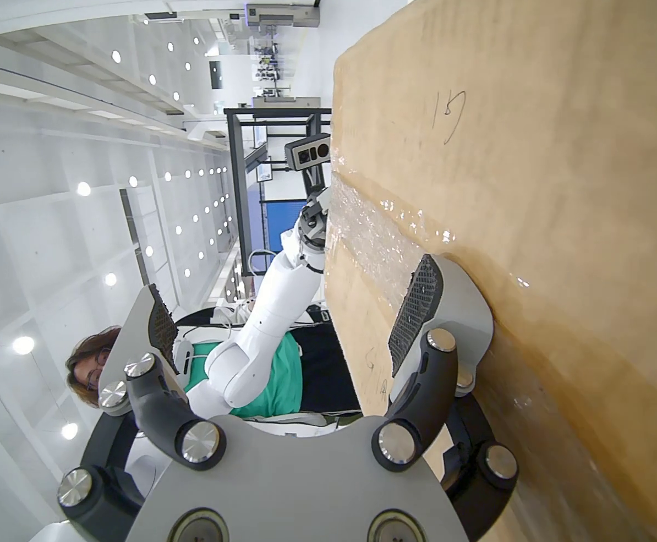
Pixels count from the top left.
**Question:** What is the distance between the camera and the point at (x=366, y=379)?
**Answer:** 199 mm

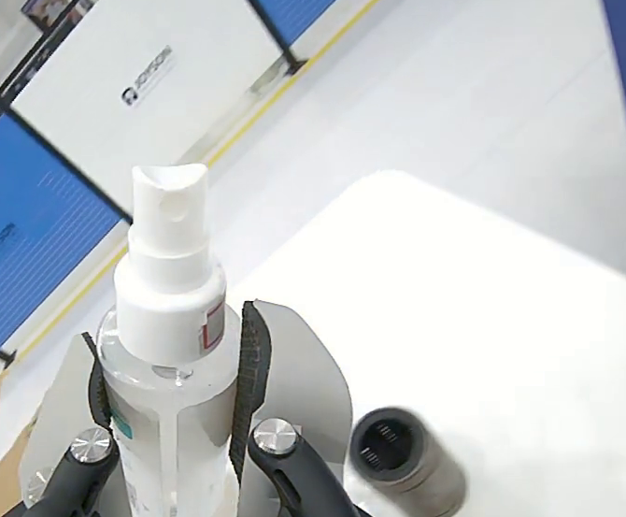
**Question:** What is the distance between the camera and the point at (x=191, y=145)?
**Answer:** 2995 mm

